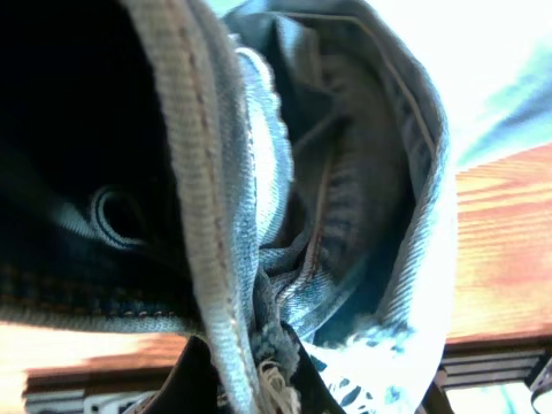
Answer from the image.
Find which of the surface at column 491, row 252 and the surface at column 468, row 342 lies farther from the camera.
My answer is the surface at column 468, row 342.

How much further from the camera does the surface at column 495, row 294 appear to be than the surface at column 469, row 137? Give it in centimetres.
The surface at column 495, row 294 sits 11.9 cm further back.

depth of the surface at column 490, row 123
Give it in centimetres.
Roughly 28.4 cm.

How far away from the viewer does the surface at column 476, row 69 sit? Give it in centimetres.
Somewhere near 26.4 cm.

If I'm looking through this camera, how far away is the surface at column 510, row 294? Give it in centimetres.
Estimated at 41.5 cm.

In the actual world, the surface at column 476, row 69 is how far from the surface at column 469, row 137? Give it in centimetres.
The distance is about 4.9 cm.

